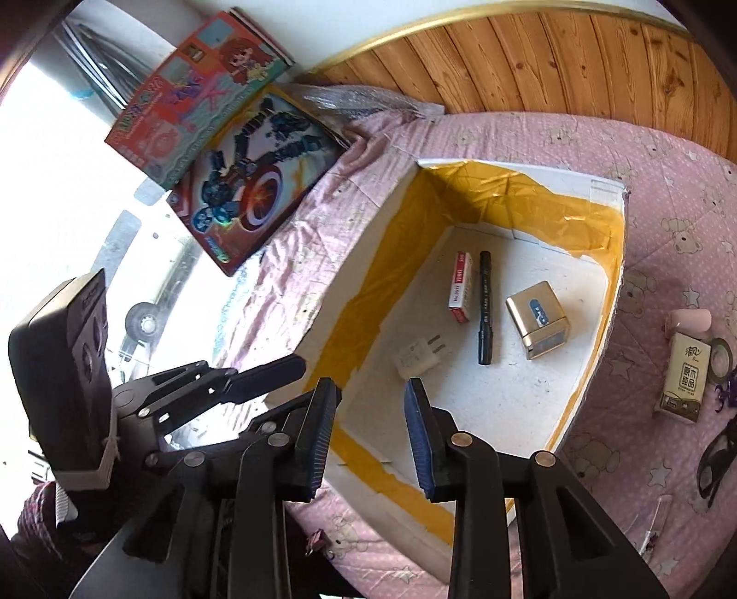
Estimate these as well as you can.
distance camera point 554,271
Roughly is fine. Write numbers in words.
Twenty-seven centimetres.
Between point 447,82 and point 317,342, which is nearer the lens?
Point 317,342.
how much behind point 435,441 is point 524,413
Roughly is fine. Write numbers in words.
Sixteen centimetres.
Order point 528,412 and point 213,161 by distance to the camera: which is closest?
Point 528,412.
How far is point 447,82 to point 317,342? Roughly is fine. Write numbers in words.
Fifty-one centimetres.
